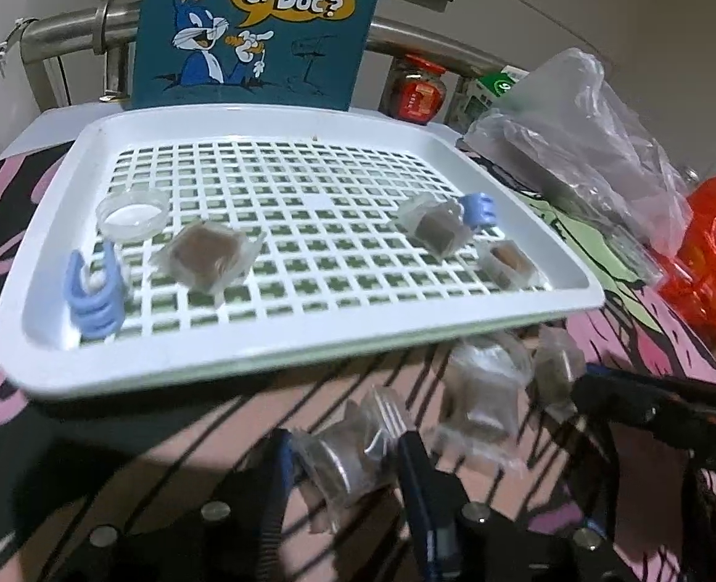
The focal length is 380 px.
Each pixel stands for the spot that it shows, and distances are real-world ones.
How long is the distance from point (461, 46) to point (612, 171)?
333 mm

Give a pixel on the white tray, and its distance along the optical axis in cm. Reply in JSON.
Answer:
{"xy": [289, 338], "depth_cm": 11.4}

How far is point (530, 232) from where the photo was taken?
26.3cm

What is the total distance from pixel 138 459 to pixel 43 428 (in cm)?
4.3

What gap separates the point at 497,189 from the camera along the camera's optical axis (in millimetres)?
290

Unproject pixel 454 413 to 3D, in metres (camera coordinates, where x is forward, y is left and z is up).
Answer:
(0.146, -0.040, -0.050)

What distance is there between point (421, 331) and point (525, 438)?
79 mm

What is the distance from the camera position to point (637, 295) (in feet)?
1.039

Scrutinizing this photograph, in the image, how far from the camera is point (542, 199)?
0.415 metres

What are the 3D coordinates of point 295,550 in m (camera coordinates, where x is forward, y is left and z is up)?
(0.098, 0.020, -0.081)

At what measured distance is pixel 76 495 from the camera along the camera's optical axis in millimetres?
86

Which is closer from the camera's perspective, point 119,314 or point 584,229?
point 119,314

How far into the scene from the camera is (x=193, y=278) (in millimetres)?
142

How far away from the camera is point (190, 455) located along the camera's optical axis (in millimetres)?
112

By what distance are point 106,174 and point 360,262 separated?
18.6 cm

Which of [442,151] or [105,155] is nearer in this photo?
[105,155]

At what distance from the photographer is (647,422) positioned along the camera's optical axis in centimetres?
12.1

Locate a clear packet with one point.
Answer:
(351, 459)

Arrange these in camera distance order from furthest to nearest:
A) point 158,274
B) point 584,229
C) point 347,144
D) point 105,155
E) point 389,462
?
point 584,229, point 347,144, point 105,155, point 158,274, point 389,462
